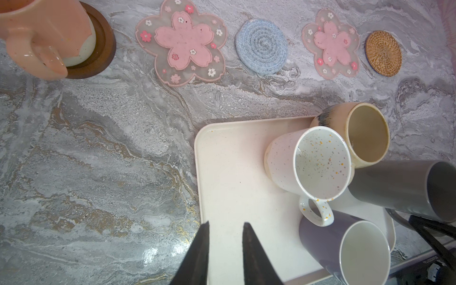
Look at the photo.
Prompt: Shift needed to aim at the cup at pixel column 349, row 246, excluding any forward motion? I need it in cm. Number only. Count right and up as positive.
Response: [+20.2, -17.4]

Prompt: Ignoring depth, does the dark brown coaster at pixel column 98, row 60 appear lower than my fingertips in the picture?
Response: no

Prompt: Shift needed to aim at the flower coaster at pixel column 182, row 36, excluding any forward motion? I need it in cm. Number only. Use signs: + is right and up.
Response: [-7.1, +11.4]

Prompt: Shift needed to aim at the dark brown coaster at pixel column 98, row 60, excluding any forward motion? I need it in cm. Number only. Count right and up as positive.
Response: [-18.5, +7.9]

